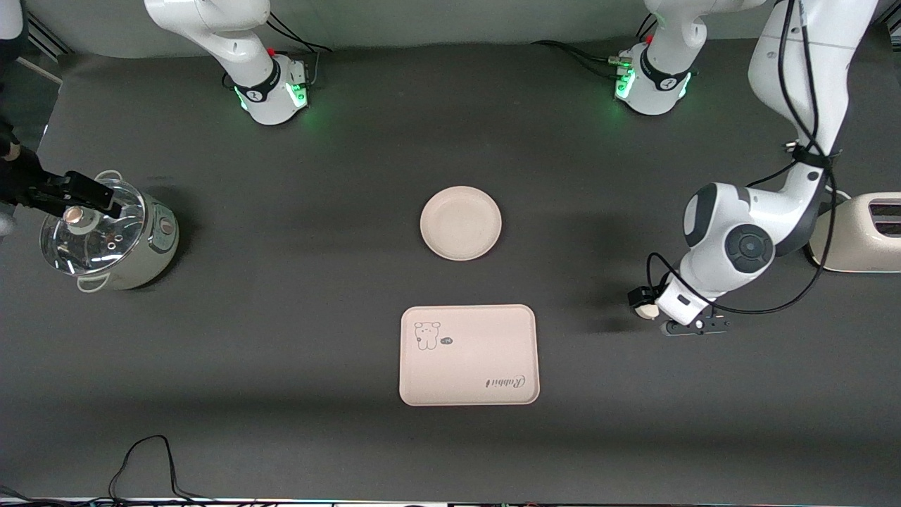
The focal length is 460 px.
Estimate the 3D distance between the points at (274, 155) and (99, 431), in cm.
75.4
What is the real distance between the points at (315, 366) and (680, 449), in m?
0.794
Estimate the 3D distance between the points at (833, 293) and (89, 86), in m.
2.037
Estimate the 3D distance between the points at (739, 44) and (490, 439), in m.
1.266
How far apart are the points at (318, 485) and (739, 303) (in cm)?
100.0
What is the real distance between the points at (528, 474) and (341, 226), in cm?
71.1
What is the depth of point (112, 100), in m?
1.330
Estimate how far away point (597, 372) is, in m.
1.002
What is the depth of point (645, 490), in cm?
92.1
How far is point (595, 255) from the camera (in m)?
1.099
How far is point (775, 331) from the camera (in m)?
1.014
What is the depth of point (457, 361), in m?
1.023
